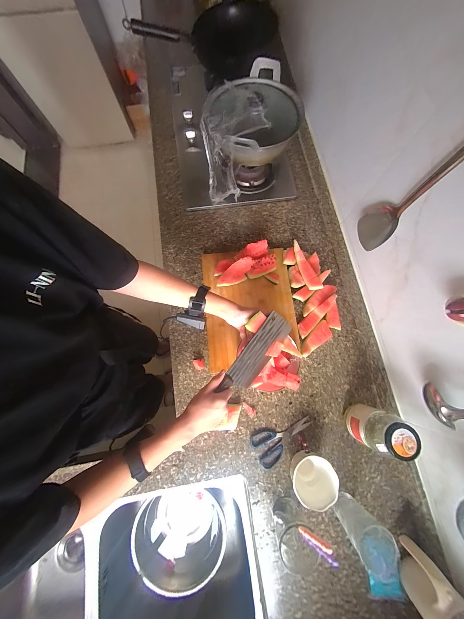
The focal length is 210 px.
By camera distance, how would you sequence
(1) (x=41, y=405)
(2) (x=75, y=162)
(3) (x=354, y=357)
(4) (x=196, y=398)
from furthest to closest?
1. (2) (x=75, y=162)
2. (3) (x=354, y=357)
3. (4) (x=196, y=398)
4. (1) (x=41, y=405)

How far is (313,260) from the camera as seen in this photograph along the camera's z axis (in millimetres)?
671

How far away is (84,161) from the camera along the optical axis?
1631mm

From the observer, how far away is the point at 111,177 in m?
1.66

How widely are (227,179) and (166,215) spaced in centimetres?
24.0

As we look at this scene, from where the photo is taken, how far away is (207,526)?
0.71 m

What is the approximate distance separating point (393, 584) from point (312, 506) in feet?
0.93

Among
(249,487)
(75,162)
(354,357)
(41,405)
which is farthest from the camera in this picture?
(75,162)

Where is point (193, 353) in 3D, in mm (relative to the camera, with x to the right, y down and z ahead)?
(-116, 134, 623)

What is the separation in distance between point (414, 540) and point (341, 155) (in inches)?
44.82

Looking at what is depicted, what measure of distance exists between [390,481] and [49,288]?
2.838ft

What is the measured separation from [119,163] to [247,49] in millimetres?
1356

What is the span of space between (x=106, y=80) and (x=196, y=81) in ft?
2.90

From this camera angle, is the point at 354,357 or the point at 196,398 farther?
the point at 354,357

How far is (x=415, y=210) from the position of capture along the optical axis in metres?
0.42

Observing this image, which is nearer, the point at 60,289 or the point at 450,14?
the point at 60,289

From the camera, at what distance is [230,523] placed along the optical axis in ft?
2.38

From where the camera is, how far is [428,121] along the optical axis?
38.3 cm

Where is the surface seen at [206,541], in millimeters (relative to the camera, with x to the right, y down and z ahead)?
(-82, 749, 664)

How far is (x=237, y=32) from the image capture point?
748 mm

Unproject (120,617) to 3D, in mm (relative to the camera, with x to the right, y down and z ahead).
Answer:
(-301, 836, 557)

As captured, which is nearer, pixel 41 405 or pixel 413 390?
pixel 41 405

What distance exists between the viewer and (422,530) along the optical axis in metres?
0.50
